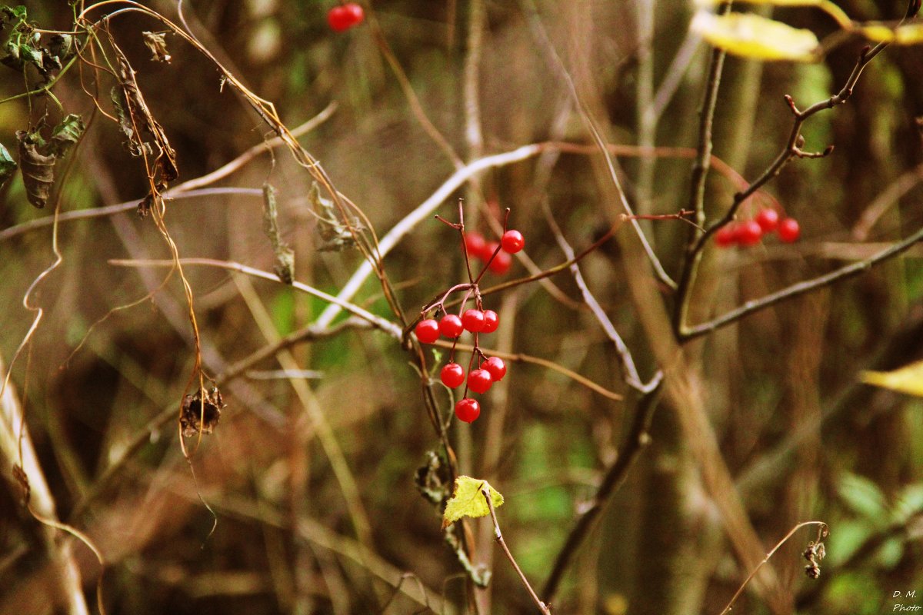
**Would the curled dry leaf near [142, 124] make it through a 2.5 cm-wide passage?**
Yes.

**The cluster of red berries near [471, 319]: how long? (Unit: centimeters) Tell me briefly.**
7.5 cm or so.

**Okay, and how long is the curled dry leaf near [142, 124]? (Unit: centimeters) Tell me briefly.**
My estimate is 5.0 cm.

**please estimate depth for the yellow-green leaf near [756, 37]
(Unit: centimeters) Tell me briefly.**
It's about 31.0 cm away.

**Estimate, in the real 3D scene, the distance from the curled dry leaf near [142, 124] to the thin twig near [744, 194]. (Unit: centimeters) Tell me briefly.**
roughly 21.7 cm

